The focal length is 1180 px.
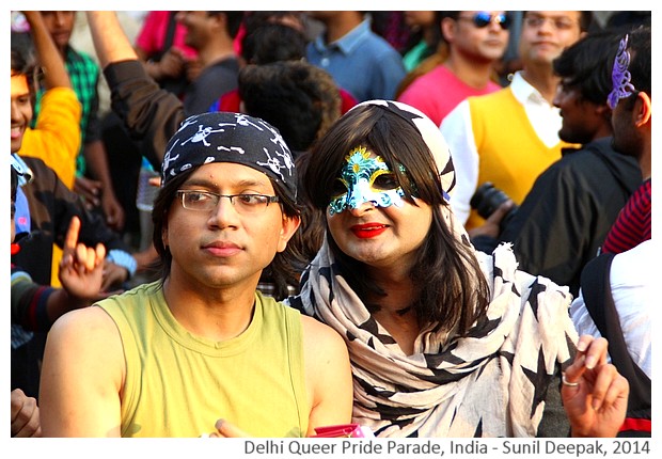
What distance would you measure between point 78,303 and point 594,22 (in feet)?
15.5

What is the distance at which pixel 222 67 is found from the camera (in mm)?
7457

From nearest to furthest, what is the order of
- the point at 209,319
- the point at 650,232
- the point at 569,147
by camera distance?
the point at 209,319 < the point at 650,232 < the point at 569,147

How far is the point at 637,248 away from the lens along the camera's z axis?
382 cm

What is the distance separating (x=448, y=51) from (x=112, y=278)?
331cm

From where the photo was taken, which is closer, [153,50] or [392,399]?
[392,399]

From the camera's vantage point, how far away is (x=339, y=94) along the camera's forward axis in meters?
5.40

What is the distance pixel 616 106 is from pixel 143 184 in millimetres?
2842

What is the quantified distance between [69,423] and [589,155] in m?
2.95

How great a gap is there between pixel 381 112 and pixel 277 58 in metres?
2.98

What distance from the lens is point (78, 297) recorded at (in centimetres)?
413

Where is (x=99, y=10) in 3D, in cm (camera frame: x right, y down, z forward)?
(-98, -93, 500)

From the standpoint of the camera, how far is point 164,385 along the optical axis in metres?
2.98

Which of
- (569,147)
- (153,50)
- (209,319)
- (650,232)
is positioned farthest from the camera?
(153,50)

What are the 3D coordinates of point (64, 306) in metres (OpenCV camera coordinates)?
(-0.99, 0.29, 4.38)

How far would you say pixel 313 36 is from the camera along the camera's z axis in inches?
363

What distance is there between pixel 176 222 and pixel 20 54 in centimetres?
245

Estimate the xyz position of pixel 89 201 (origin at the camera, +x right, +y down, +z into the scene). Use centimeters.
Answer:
(-153, -18, 745)

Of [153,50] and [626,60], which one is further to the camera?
[153,50]

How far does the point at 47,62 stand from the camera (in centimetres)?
607

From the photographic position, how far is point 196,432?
9.82 feet

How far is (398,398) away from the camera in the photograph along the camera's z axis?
3.42 m

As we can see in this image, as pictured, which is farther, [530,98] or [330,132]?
[530,98]
